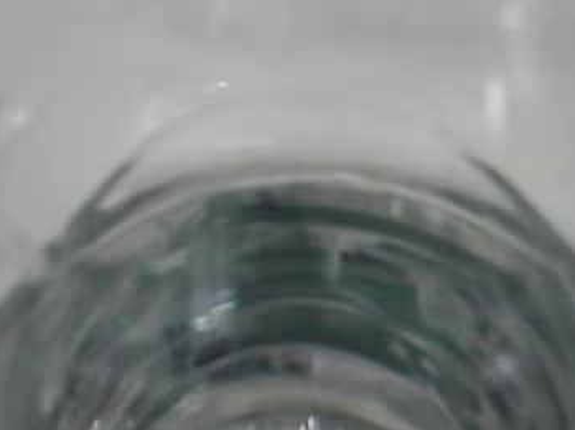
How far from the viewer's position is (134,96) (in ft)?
1.068

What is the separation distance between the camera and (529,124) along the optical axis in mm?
322

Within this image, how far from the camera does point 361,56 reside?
362mm

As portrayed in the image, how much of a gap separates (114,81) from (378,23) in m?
0.132

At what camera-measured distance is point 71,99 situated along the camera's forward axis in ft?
1.048

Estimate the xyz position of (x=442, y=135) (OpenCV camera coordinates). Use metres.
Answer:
(0.060, -0.030, 0.312)

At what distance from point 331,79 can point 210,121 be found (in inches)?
2.43

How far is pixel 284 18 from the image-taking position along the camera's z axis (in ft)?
1.261

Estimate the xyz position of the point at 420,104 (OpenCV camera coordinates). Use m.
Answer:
(0.054, -0.045, 0.330)

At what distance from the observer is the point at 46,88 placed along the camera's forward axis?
32.5 cm

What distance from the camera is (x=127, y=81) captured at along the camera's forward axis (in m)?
0.334

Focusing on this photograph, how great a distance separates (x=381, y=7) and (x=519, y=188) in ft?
0.508

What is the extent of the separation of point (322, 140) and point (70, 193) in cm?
9.4

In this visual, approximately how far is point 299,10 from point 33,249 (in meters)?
0.202

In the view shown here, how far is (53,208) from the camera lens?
26.2 centimetres

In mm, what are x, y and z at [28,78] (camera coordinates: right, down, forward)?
(-105, -56, 330)

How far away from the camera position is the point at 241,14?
38.5 cm
